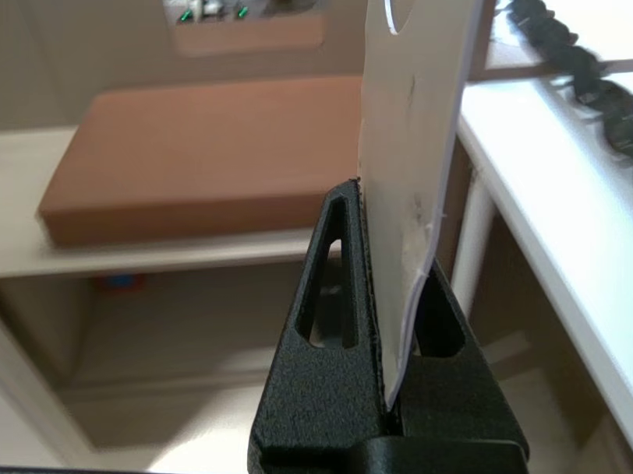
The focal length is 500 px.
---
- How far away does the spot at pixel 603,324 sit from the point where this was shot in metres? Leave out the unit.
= 0.38
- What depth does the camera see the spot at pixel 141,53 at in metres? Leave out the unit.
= 1.07
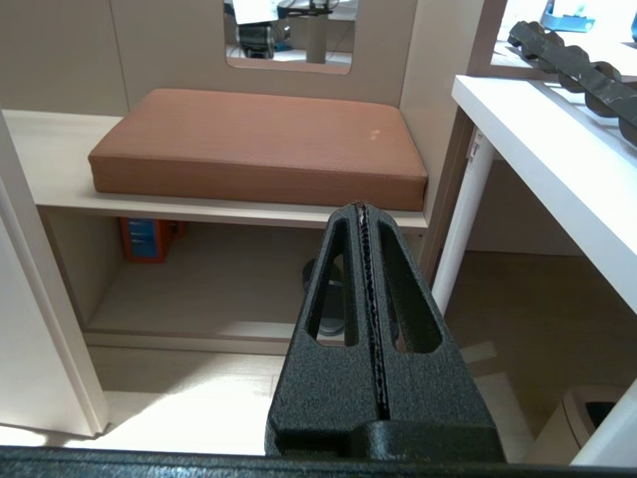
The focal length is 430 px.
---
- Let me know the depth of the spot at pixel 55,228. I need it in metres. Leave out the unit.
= 0.86
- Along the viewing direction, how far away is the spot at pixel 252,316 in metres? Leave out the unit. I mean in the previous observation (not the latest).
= 1.19
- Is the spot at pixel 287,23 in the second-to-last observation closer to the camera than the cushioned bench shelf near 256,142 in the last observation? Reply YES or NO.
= NO
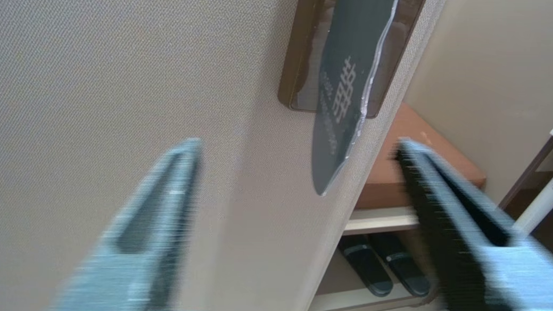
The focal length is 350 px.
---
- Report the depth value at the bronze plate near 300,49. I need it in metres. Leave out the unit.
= 0.22
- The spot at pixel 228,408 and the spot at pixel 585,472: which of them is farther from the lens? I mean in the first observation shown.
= spot at pixel 228,408
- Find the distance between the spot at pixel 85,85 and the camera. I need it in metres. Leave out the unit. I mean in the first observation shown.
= 1.11
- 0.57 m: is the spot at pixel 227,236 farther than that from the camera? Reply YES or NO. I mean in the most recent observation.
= NO
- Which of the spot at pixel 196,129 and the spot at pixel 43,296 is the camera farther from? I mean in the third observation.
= spot at pixel 43,296
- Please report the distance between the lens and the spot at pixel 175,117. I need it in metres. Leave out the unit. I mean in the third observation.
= 0.24
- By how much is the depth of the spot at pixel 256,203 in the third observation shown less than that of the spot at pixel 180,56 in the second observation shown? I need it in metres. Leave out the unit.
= 0.81
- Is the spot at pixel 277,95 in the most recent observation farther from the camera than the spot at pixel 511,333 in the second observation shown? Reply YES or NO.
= NO
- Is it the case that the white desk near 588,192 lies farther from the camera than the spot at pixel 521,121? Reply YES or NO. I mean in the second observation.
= NO
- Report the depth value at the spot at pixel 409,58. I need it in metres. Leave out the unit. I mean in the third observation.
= 0.25
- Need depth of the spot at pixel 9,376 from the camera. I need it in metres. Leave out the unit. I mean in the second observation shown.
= 0.77
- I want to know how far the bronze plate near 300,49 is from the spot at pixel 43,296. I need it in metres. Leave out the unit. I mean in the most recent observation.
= 0.31
